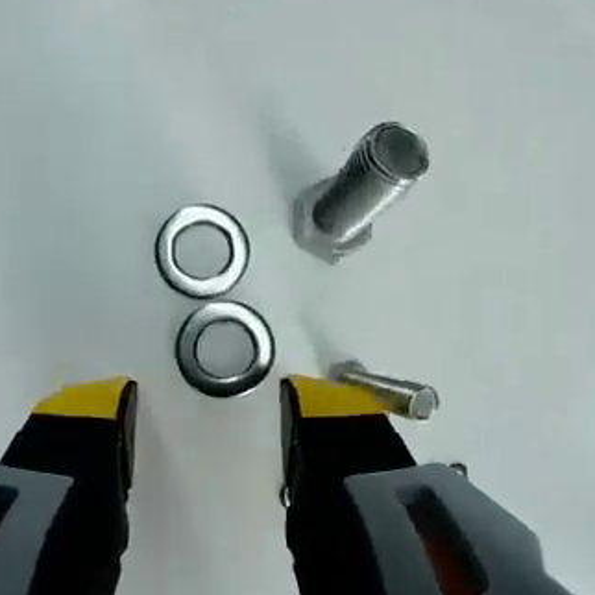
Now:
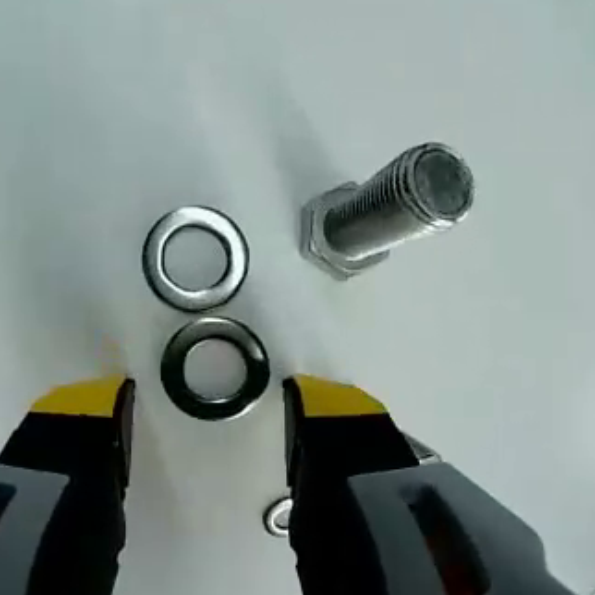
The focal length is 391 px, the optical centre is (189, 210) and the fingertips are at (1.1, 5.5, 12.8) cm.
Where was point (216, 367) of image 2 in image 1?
[226, 347]
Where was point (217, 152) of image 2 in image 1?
[216, 158]
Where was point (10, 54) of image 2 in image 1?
[25, 80]
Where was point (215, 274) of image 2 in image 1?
[220, 263]
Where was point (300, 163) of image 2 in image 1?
[289, 162]
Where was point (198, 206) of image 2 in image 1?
[203, 204]
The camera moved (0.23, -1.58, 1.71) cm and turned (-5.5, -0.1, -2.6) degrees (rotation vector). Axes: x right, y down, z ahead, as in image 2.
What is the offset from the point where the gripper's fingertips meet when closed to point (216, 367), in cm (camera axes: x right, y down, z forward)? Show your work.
Same point in image 1: (226, 347)
Lens distortion: small
Corrected for the turn = (226, 347) rotated by (5.5, 0.1, 2.6) degrees = (220, 308)
Disparity in y = 308 - 367 = -59 px
Pixels from centre = 308 - 210 = 98 px
Depth = (focal length · move down - pixels from centre · move ahead) / disparity = (391 · (-1.58) - 98 · 1.71) / (-59) = (-617.78 - 167.58) / (-59) = -785.36 / (-59) = 13.3 cm
Right of the camera ≈ 1.0 cm
Down from the camera ≈ 5.7 cm
From the fingertips = (right, down, depth) - fingertips = (1.0, 5.7, 13.3) - (1.1, 5.5, 12.8) = (-0.1, 0.2, 0.5) cm
Between the fingers? maybe
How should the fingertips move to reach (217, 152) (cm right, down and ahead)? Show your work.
Same point in image 1: (216, 158)
Lens distortion: small
Corrected for the turn = (216, 158) rotated by (5.5, 0.1, 2.6) degrees = (220, 121)
Disparity in y = 121 - 152 = -31 px
Pixels from centre = 121 - 210 = -89 px
Depth = (focal length · move down - pixels from centre · move ahead) / disparity = (391 · (-1.58) - (-89) · 1.71) / (-31) = (-617.78 - (-152.19)) / (-31) = -465.59 / (-31) = 15.0 cm
Right of the camera = (x - centre x) · depth / focal length = (217 - 189) · 15.0 / 391 = 1.1 cm
Down from the camera = (y - centre y) · depth / focal length = (152 - 210) · 15.0 / 391 = -2.2 cm
From the fingertips = (right, down, depth) - fingertips = (1.1, -2.2, 15.0) - (1.1, 5.5, 12.8) = (0.0, -7.7, 2.2) cm
Between the fingers? no
